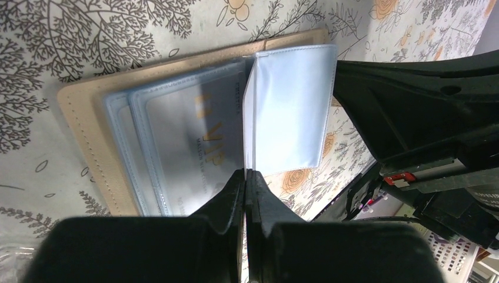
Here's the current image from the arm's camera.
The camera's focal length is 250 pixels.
Fingertips to the beige wallet, what's the distance? Distance is 0.090 metres.
